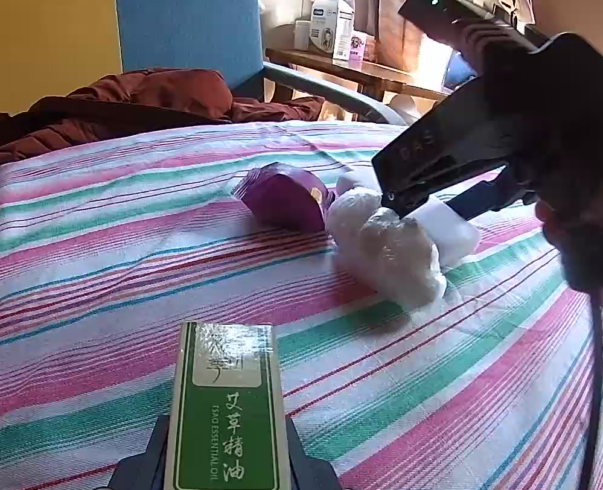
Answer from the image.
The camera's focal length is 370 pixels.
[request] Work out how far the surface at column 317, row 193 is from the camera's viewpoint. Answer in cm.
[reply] 22.8cm from the camera.
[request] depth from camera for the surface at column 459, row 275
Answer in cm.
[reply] Its depth is about 23.2cm.
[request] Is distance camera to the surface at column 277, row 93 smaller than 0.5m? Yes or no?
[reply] No.
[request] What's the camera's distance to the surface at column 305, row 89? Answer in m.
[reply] Roughly 0.852m.
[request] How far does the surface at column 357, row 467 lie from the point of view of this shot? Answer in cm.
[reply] About 11.1cm from the camera.
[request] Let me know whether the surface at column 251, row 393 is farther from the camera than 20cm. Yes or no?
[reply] No.
